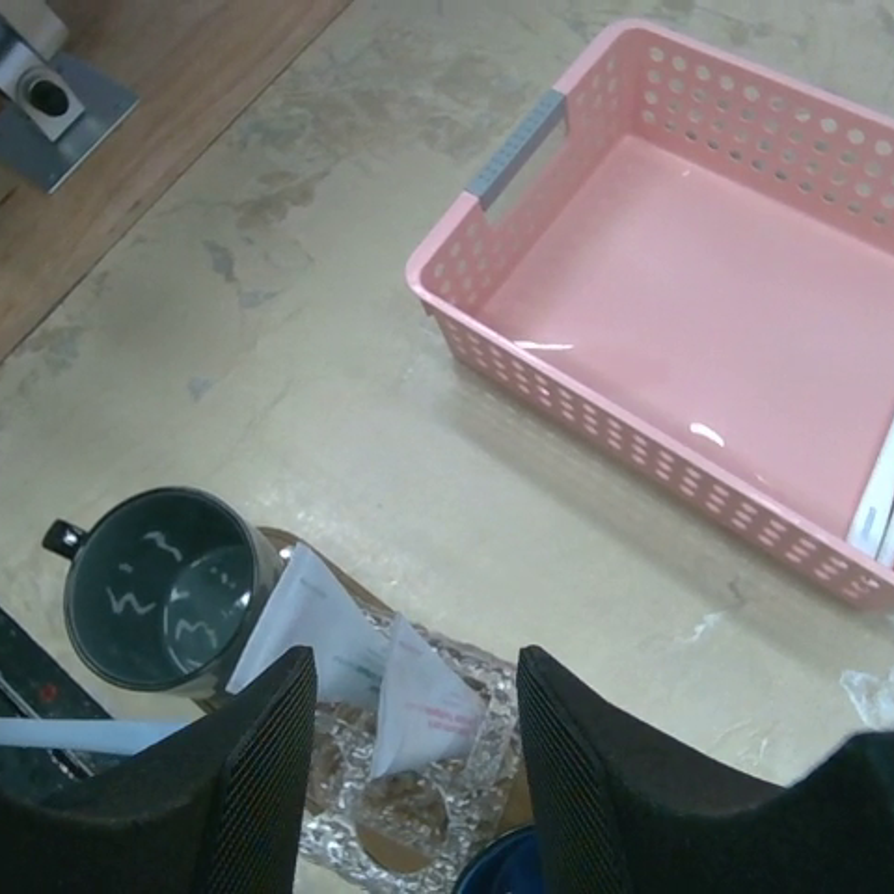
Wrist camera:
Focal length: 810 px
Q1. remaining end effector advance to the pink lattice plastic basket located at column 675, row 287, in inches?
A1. 13.3 in

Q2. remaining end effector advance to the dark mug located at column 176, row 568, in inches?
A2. 7.7 in

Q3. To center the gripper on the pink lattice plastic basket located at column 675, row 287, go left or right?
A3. Right

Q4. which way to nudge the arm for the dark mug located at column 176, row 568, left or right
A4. Left

